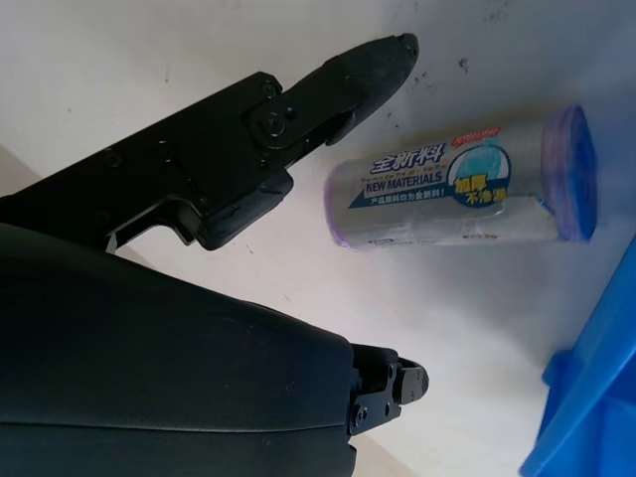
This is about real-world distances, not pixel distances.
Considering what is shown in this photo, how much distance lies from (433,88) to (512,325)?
152mm

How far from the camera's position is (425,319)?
28.2cm

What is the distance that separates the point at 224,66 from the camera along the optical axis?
234 millimetres

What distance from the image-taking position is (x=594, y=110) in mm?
145

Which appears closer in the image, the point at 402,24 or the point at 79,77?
the point at 402,24

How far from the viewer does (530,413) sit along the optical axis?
290 millimetres

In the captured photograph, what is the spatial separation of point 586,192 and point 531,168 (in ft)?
0.081

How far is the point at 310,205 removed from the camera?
0.269 metres

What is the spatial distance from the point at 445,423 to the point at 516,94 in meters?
0.322

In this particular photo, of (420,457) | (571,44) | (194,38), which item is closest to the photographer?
(571,44)

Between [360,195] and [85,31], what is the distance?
258mm

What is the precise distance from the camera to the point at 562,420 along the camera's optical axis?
0.153m

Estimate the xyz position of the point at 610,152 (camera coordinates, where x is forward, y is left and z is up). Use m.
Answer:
(0.149, -0.110, 0.034)

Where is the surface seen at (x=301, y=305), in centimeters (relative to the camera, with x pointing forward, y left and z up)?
(37.1, 2.3, -6.2)

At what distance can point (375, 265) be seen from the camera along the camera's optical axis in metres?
0.273

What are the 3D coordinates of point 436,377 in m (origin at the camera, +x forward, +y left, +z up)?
(0.325, -0.092, -0.115)

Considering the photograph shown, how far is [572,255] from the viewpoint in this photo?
18.7cm

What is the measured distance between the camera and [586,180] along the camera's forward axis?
139 mm

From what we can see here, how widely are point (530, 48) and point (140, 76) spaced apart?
0.263 meters

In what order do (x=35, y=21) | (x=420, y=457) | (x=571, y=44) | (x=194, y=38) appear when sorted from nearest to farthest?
(x=571, y=44), (x=194, y=38), (x=35, y=21), (x=420, y=457)

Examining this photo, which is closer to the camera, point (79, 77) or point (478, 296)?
point (478, 296)

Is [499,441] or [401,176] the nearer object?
[401,176]

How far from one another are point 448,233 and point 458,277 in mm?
85
